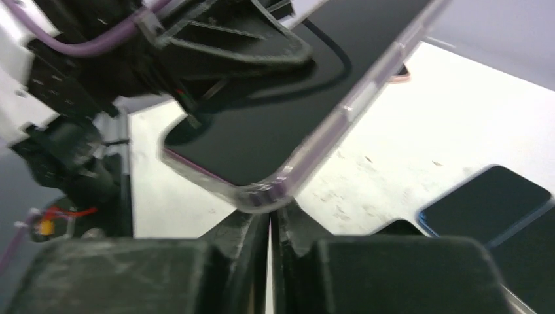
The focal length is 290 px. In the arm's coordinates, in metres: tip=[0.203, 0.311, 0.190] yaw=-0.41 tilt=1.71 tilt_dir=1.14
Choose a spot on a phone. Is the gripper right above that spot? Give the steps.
Phone: pixel (476, 212)
Where the gripper would land: (269, 191)
Offset right in the image: about 0.209 m
Offset up in the image: about 0.098 m (measured in the arm's xy plane; from this camera angle, the point appears below the landing spot)
Image right, in the arm's axes = (cos(yaw), sin(yaw)) = (cos(-0.41), sin(-0.41)) = (0.917, -0.399)
Image up, in the arm's axes = (-sin(yaw), cos(yaw)) = (0.399, 0.917)
Move = offset right * image right + offset up * image up = 0.209 * (0.917, -0.399) + 0.098 * (0.399, 0.917) = (0.231, 0.006) m
New position = tip + move = (0.203, 0.311) + (0.231, 0.006) = (0.434, 0.317) m
Distance to move = sqrt(0.231^2 + 0.006^2) = 0.231 m
Lined up (within 0.02 m)? 0.231 >= 0.02, so no
